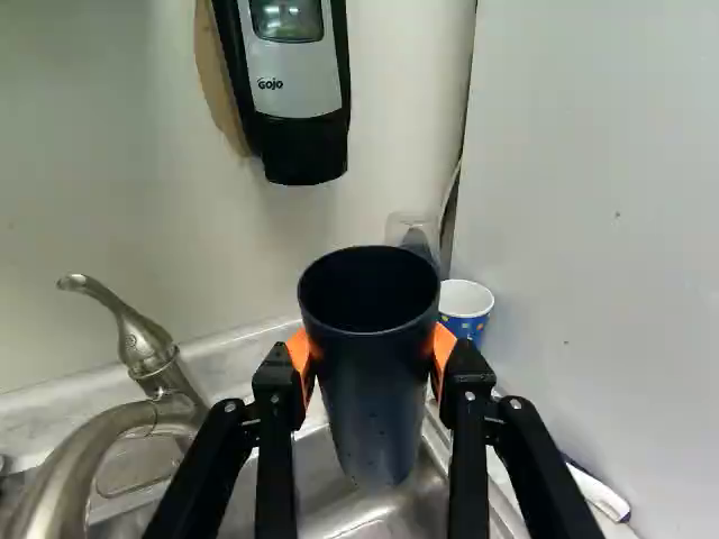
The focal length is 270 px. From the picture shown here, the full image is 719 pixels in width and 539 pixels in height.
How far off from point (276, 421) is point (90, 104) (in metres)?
0.355

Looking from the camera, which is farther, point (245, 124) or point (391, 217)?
point (391, 217)

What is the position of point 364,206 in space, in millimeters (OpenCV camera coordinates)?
(-8, -113, 407)

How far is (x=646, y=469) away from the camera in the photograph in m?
0.237

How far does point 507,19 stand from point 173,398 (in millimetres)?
518

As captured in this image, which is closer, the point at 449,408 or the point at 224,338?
the point at 449,408

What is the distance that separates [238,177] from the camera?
330 mm

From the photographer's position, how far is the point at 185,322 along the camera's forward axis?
0.384 m

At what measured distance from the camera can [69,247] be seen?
0.293m

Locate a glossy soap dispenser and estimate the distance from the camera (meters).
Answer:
(298, 91), 0.232 meters

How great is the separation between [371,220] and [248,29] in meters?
0.260

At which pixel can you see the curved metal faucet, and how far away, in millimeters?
(96, 450), 169 millimeters

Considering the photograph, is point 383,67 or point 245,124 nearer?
point 245,124

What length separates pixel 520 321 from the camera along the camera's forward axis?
0.342 meters

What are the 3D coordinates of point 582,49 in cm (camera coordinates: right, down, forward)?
(17.3, -18.8, 21.1)

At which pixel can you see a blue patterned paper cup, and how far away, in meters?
[466, 307], 0.378 meters

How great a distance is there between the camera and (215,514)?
9.7 cm

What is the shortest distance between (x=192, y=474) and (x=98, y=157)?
1.127 ft

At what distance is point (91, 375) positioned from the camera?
355 millimetres

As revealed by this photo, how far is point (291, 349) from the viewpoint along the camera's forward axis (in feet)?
0.456

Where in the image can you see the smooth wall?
(114, 168)
